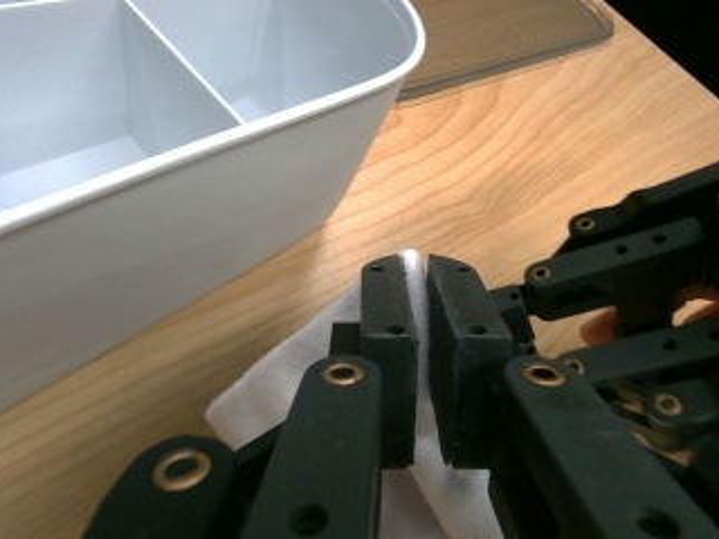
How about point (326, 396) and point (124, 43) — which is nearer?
point (326, 396)

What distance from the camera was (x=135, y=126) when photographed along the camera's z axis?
0.865 feet

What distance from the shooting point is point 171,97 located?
0.23 metres

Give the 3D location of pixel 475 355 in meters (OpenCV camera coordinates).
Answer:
(0.019, 0.014, 0.079)

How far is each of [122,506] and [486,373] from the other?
0.05 meters

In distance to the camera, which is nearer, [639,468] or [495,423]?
[639,468]

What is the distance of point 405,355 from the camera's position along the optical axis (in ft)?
0.27

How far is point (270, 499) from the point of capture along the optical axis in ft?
0.17

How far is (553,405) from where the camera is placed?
0.07 meters

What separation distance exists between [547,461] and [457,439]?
2.7 centimetres

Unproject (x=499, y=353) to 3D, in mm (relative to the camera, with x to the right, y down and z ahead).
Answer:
(23, 14, 79)

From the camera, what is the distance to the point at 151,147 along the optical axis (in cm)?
26.2

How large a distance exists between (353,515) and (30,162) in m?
0.27

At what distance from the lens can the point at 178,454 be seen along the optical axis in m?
0.06

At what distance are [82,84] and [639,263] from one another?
10.22 inches

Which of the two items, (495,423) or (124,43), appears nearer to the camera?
(495,423)

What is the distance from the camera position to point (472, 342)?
0.259 ft

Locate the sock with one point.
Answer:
(266, 396)
